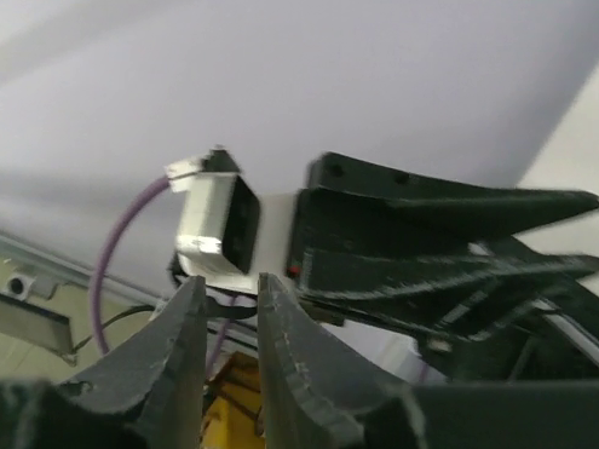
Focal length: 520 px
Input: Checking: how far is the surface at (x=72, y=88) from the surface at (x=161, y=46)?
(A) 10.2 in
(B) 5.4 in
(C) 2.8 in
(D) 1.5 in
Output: B
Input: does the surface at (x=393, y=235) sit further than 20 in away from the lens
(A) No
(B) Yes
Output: A
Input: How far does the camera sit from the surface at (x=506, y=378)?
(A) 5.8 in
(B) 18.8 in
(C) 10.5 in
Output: B
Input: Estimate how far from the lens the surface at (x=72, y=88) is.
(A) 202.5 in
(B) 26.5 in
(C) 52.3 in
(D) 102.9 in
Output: B
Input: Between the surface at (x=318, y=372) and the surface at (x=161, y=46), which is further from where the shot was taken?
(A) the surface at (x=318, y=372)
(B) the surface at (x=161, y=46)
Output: B
